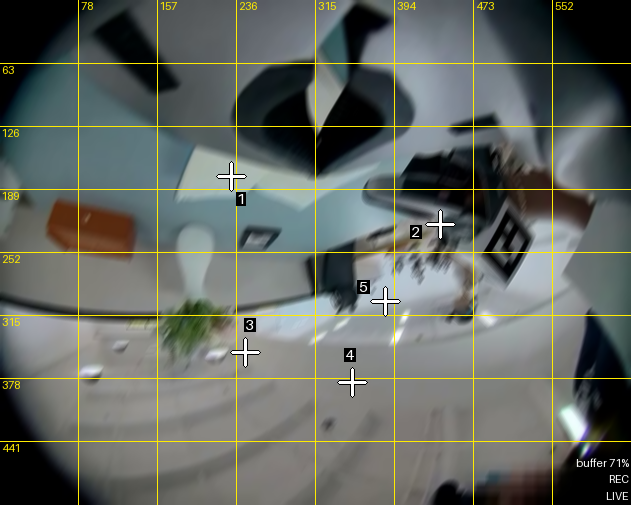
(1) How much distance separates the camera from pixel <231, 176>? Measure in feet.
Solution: 0.7 ft.
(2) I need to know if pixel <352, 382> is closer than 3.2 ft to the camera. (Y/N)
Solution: N.
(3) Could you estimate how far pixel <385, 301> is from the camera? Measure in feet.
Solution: 16.1 ft.
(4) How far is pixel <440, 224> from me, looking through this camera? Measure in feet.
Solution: 0.5 ft.
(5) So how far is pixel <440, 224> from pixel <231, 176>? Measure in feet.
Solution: 1.1 ft.
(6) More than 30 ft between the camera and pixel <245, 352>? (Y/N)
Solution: N.
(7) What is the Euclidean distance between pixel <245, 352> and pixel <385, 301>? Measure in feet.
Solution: 16.5 ft.
